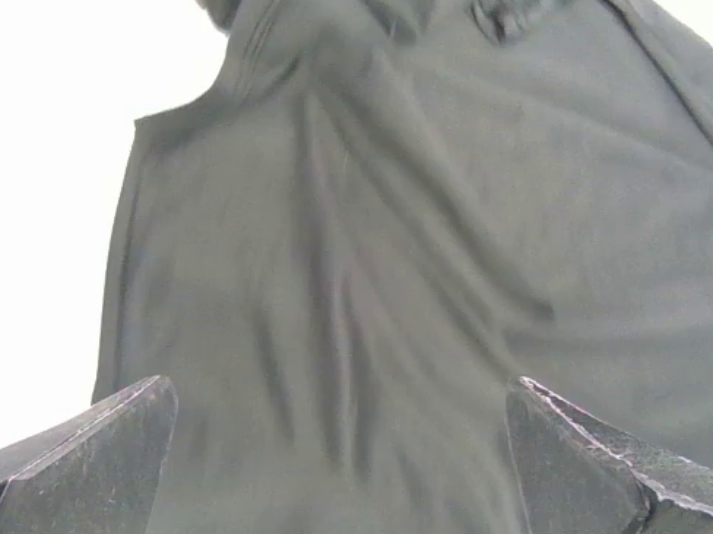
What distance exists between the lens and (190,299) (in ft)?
0.838

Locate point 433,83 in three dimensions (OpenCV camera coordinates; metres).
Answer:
(0.038, -0.089, 0.281)

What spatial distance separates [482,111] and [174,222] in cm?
16.0

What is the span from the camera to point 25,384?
239 mm

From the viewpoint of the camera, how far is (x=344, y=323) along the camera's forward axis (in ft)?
0.906

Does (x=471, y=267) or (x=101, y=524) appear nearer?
(x=101, y=524)

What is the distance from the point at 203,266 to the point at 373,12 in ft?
0.464

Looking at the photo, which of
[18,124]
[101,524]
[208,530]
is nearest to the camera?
[101,524]

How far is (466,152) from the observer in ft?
0.946

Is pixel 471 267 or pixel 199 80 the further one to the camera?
pixel 471 267

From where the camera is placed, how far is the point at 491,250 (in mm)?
296

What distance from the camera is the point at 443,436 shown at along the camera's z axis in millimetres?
296

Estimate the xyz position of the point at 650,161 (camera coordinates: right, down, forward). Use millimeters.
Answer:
(167, -60, 321)

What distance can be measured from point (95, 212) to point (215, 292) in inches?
2.36

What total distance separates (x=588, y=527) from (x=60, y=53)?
0.250 meters

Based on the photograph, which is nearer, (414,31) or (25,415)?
(25,415)

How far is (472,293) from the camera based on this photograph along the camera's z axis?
0.967 feet

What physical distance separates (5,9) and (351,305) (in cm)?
18.7

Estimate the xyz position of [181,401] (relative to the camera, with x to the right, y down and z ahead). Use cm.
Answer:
(-7.9, 6.2, 25.7)

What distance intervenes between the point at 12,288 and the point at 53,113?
7.4 cm

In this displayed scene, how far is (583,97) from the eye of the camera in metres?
0.306

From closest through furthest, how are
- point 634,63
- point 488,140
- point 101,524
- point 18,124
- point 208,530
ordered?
point 101,524, point 18,124, point 208,530, point 488,140, point 634,63

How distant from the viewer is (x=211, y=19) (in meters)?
0.251
